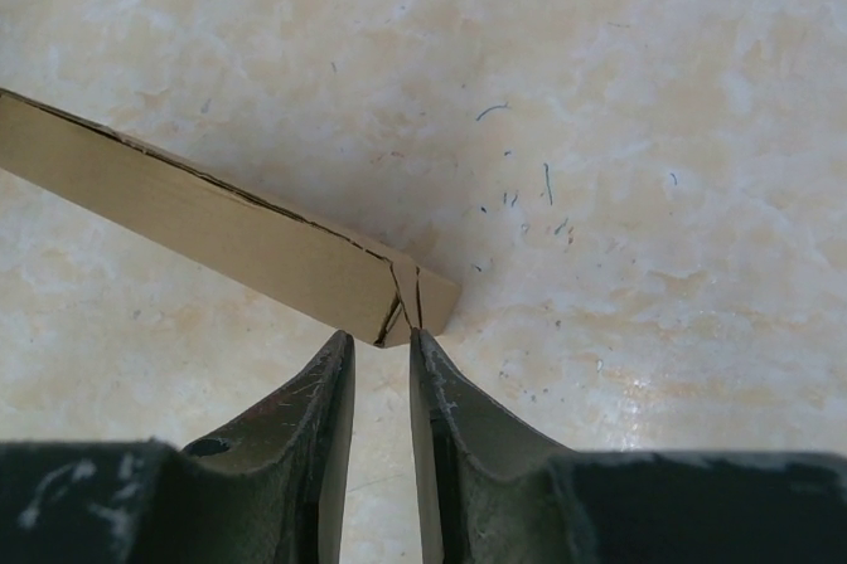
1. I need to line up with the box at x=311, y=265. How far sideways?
2.5 centimeters to the left.
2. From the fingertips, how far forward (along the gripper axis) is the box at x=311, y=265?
~4.3 centimeters.
